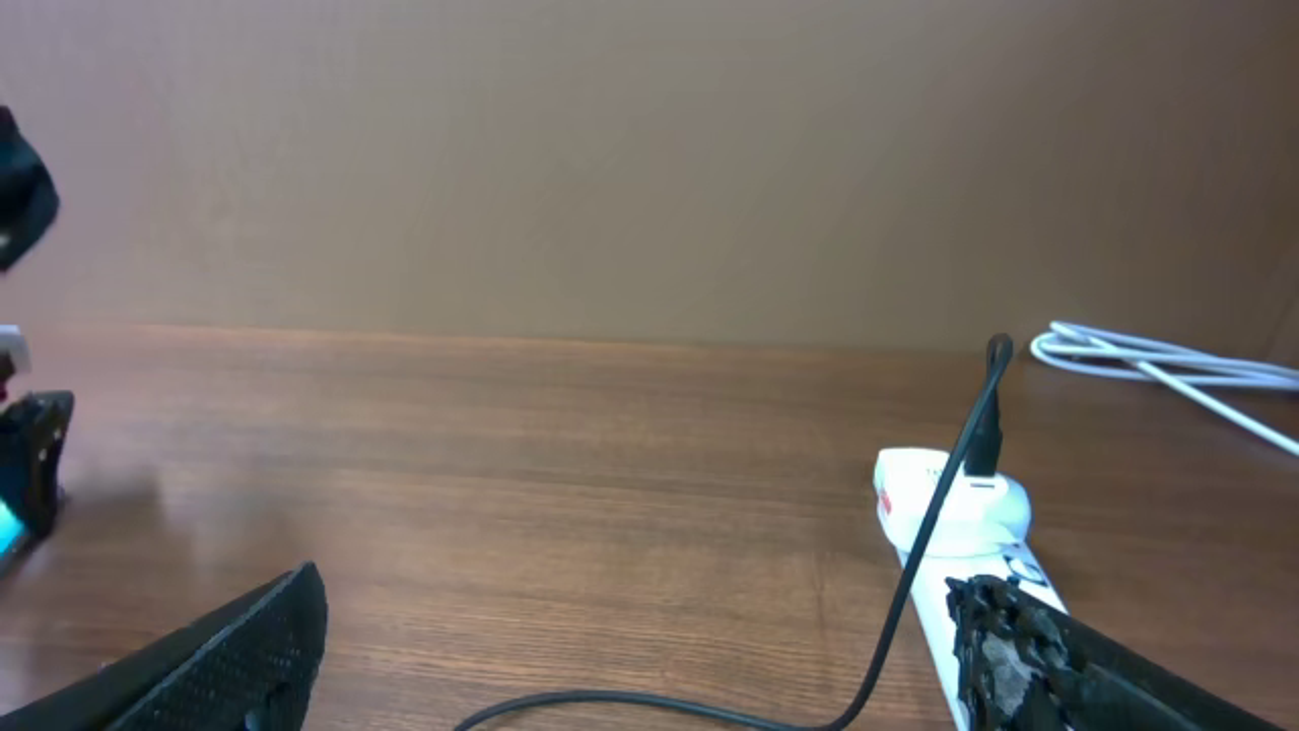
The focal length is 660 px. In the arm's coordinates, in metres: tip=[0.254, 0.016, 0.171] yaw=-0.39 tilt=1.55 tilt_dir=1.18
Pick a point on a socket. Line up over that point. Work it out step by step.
Socket: at (954, 516)
Spot straight below the gripper: below the image
Error right in the image ≈ 0.158 m
Error up in the image ≈ 0.195 m
Image right, in the arm's axes = (cos(yaw), sin(yaw)) = (cos(-0.39), sin(-0.39)) = (0.925, -0.380)
Image up, in the arm's axes = (-sin(yaw), cos(yaw)) = (0.380, 0.925)
Move = error right · image right + error up · image up = 0.158 · (0.925, -0.380) + 0.195 · (0.380, 0.925) = (0.220, 0.120) m
Target = tip + move = (0.254, 0.016) + (0.220, 0.120) = (0.474, 0.136) m
Length of the move = √(0.220² + 0.120²) = 0.251 m
Already lined up (within 0.02 m)? 0.251 ≥ 0.02, so no
